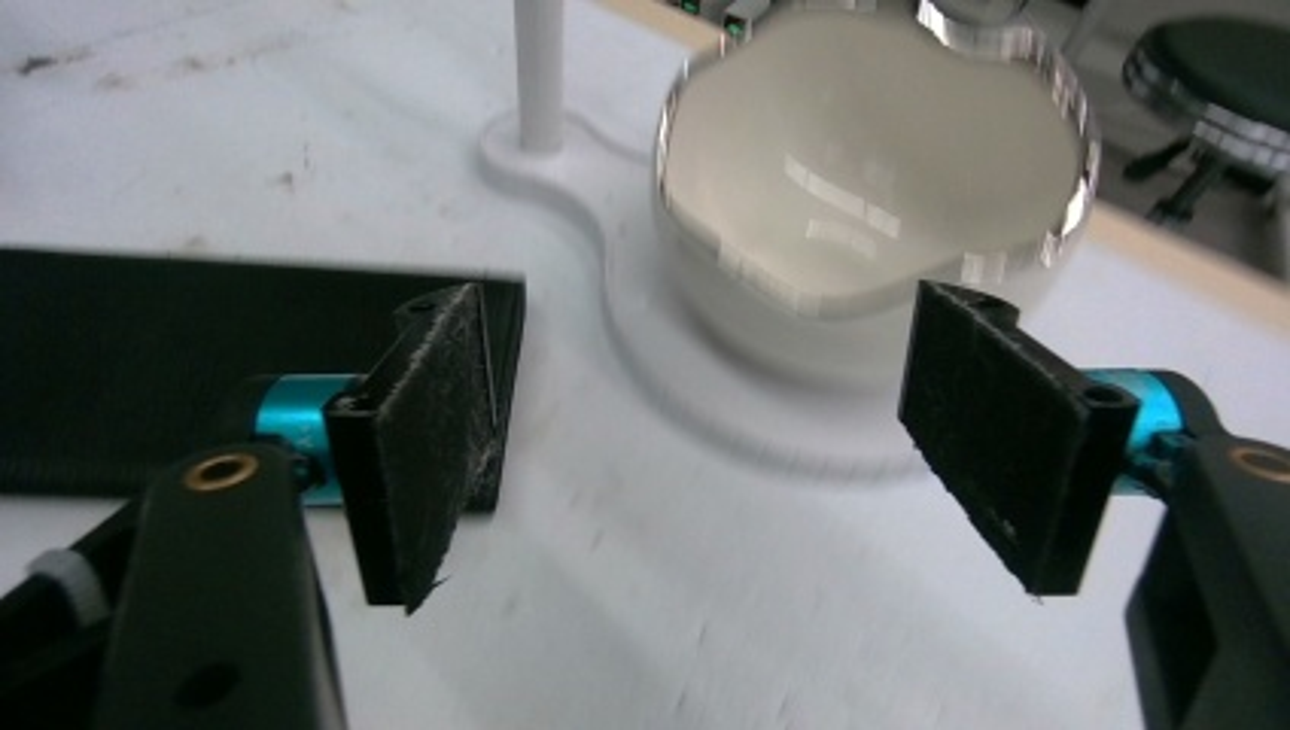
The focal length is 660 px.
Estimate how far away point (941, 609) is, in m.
0.20
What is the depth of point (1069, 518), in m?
0.08
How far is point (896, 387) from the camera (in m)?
0.24
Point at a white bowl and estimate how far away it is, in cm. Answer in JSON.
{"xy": [874, 159], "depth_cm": 25.6}
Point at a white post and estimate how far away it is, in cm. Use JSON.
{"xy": [533, 77], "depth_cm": 28.1}
